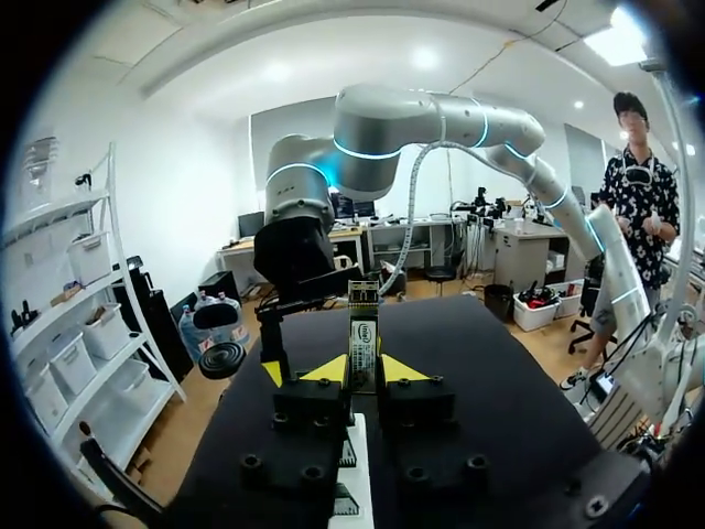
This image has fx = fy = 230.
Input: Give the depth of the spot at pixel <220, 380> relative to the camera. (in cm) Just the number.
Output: 137.6
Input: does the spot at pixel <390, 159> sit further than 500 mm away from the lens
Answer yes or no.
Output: No
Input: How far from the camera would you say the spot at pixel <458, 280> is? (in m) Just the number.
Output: 2.705
